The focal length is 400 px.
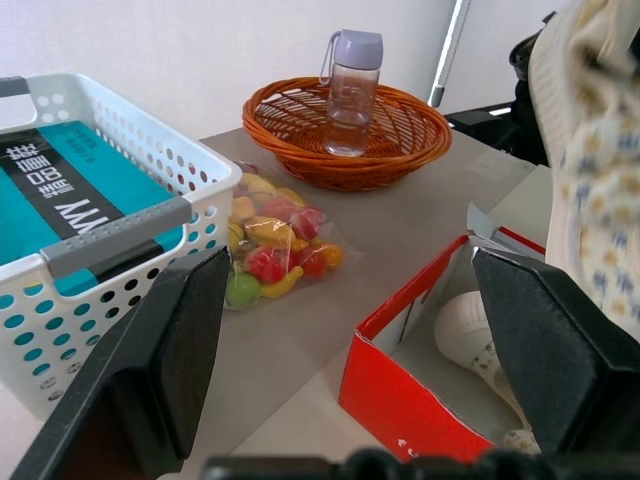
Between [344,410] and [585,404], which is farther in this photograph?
[344,410]

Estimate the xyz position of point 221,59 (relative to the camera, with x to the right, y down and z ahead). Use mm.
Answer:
(-148, -274, 589)

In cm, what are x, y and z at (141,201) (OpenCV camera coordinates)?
(-11.7, -2.6, 25.7)

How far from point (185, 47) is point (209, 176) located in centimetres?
39.0

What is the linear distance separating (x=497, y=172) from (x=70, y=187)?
499 mm

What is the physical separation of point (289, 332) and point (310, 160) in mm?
186

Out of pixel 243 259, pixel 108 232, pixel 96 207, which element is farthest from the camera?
pixel 243 259

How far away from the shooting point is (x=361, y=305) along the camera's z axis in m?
0.336

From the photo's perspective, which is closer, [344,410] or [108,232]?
[108,232]

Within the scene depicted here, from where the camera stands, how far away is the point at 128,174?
0.283m

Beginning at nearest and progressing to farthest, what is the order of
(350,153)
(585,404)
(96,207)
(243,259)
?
(585,404) < (96,207) < (243,259) < (350,153)

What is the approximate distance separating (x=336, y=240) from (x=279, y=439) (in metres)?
0.194

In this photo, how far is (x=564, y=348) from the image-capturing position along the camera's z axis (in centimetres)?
6.8

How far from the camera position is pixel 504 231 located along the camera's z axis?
330mm

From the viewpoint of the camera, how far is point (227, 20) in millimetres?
565

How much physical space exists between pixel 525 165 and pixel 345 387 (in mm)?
474

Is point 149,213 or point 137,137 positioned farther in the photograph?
point 137,137

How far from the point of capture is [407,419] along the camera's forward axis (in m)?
0.213

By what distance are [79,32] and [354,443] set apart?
0.511 m

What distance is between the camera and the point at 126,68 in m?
0.502

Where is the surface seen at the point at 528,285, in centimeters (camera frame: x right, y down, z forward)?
(4.2, 0.9, 7.9)

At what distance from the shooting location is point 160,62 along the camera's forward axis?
0.528m

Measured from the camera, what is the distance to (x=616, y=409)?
0.200 feet
